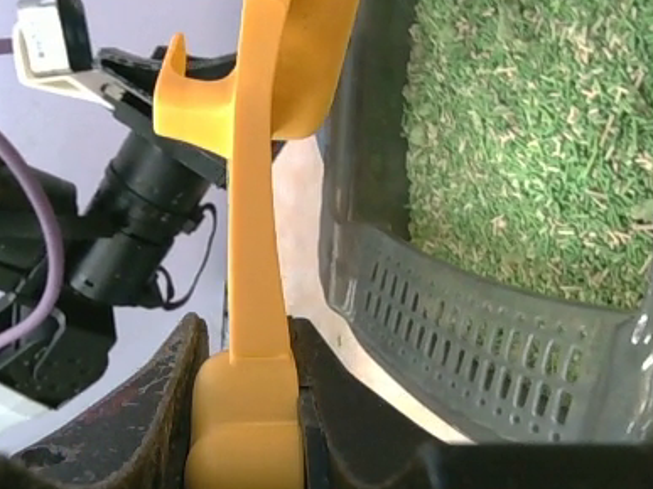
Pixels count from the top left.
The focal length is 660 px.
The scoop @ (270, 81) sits 15 centimeters from the camera.
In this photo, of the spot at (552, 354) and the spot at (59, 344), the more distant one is the spot at (59, 344).
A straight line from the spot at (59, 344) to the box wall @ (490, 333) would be 25 centimeters long.
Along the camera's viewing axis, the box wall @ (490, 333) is 28 centimeters out.
